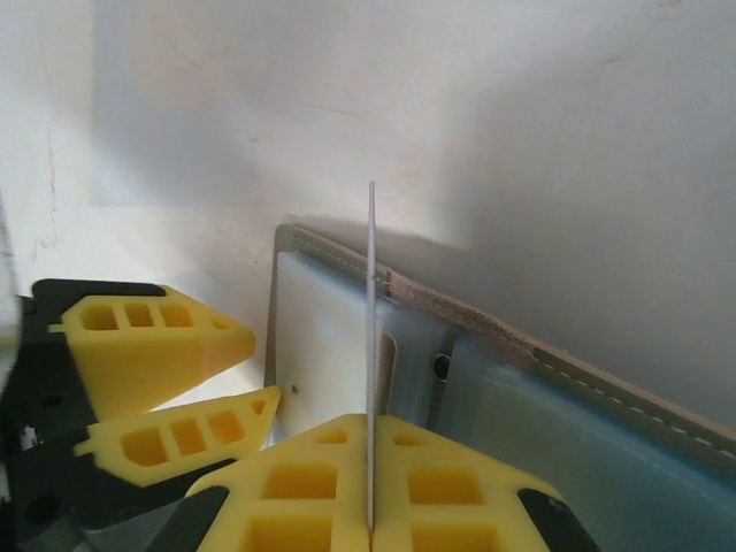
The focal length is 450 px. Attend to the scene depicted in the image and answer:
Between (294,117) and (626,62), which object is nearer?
(626,62)

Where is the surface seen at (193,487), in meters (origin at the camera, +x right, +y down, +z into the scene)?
(-0.025, 0.030, 0.065)

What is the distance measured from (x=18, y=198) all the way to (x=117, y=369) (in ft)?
1.13

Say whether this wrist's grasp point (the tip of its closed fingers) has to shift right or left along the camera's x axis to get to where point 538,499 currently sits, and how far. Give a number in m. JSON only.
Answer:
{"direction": "right", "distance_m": 0.022}

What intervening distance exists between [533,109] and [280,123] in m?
0.09

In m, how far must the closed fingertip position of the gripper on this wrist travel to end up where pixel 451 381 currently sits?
0.02

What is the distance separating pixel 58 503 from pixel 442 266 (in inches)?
4.17

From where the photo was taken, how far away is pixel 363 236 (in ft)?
0.45

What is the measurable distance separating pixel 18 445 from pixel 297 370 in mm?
87

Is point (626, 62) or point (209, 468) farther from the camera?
point (209, 468)

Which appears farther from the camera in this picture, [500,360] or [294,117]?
[294,117]

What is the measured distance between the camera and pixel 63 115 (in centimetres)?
29.0

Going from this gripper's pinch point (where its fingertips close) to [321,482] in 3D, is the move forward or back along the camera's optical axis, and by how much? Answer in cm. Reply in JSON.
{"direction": "back", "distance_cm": 2.2}

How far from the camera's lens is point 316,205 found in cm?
14.8

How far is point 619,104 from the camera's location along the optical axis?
0.292 ft

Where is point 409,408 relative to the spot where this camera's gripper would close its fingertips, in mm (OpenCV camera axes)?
(9, -2, 14)

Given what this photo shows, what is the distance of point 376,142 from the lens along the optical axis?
0.13m

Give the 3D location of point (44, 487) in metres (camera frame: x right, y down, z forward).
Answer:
(-0.072, 0.047, 0.100)

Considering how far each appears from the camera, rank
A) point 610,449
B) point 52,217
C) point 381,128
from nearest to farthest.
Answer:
point 610,449 < point 381,128 < point 52,217

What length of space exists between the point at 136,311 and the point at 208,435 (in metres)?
0.05

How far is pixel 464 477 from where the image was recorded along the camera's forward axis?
0.07 metres

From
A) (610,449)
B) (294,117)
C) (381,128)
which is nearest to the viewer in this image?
(610,449)

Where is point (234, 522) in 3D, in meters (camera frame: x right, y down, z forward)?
(-0.016, 0.031, 0.056)

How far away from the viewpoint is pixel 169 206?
0.696ft

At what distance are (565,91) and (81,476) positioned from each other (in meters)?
0.14

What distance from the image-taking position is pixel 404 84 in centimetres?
12.0

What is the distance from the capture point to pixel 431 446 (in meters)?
0.08
